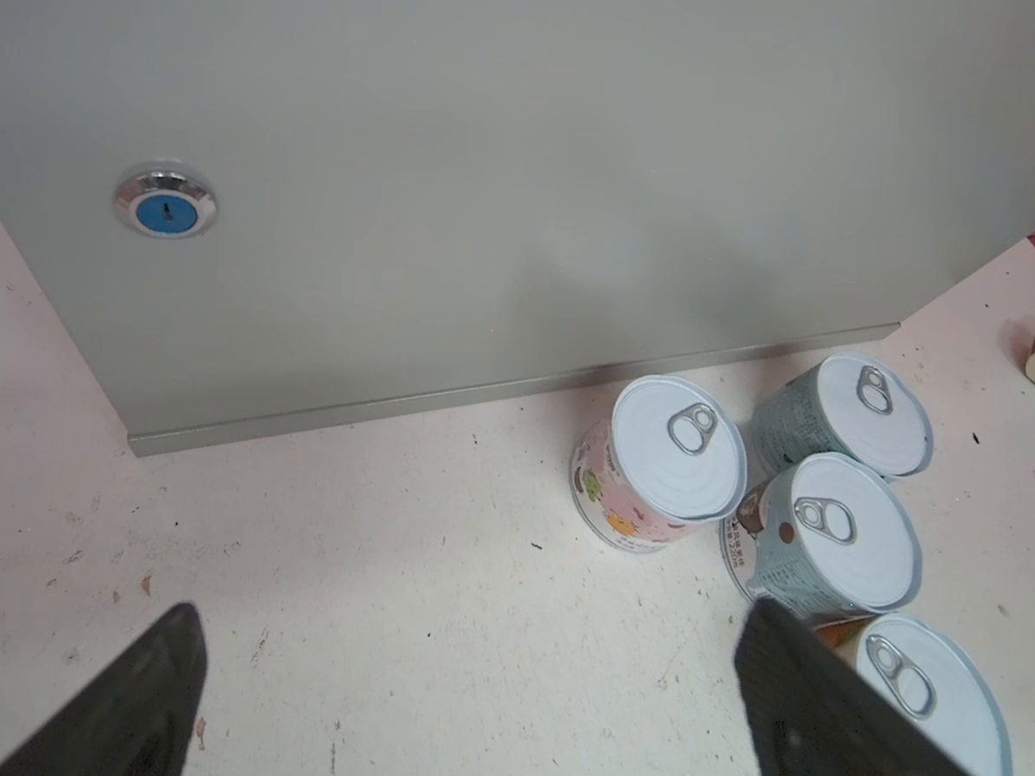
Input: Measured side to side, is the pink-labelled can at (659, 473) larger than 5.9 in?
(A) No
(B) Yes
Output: (A) No
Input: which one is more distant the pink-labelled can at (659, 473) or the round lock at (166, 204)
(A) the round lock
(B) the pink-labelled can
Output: (B) the pink-labelled can
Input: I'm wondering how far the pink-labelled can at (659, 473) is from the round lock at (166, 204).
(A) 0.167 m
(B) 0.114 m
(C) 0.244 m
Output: (C) 0.244 m
